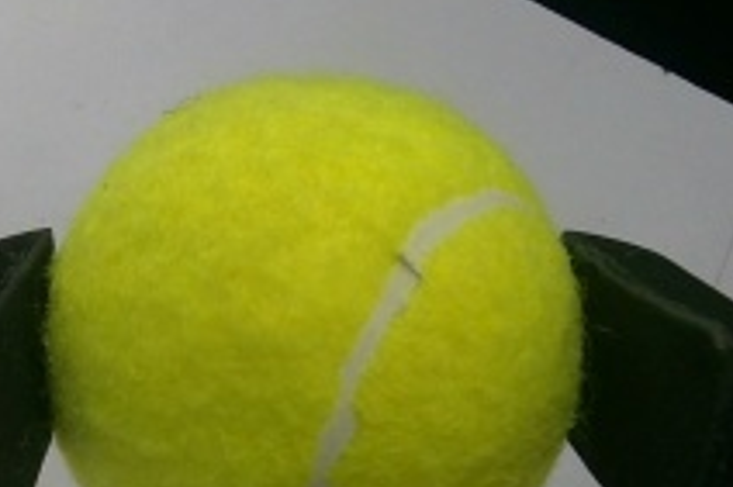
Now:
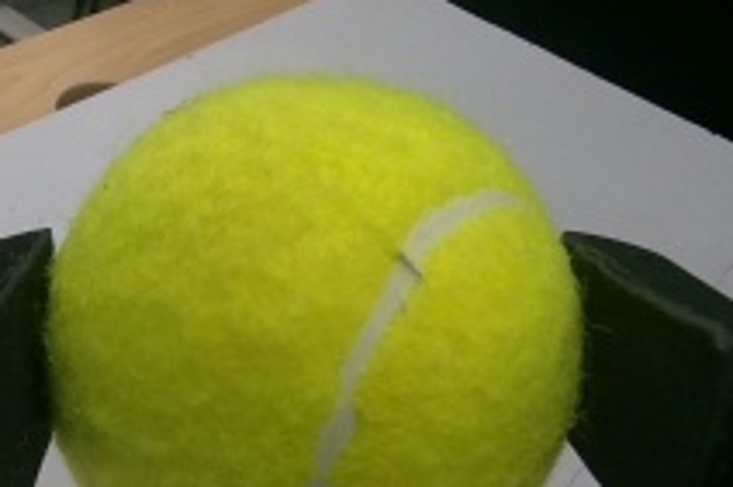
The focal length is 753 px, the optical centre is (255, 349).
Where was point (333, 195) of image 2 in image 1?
moved
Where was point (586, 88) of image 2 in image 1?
[496, 9]
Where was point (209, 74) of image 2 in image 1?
out of view
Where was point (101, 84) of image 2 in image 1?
out of view
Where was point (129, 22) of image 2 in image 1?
out of view
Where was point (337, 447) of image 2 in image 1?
moved
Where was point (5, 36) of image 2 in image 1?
out of view
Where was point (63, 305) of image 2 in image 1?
on the gripper
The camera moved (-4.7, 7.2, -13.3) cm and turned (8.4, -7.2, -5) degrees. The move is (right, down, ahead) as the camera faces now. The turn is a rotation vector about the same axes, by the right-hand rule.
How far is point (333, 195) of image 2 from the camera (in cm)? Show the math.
Same point in image 1: it moved, so can't triangulate
Depth ≈ 6.6 cm
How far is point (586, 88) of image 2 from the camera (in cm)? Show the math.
Same point in image 1: (496, 9)
Lens distortion: small
Corrected for the turn = (496, 9) rotated by (-8.4, 7.2, 5) degrees = (614, 147)
Shift in y = 147 - 88 = 59 px
Pixels from centre = 147 - 349 = -202 px
Depth = (focal length × move down - pixels from centre × move ahead) / shift = (753 × 7.2 - (-202) × (-13.3)) / 59 = (5421.6 - 2686.6) / 59 = 2735 / 59 = 46.4 cm
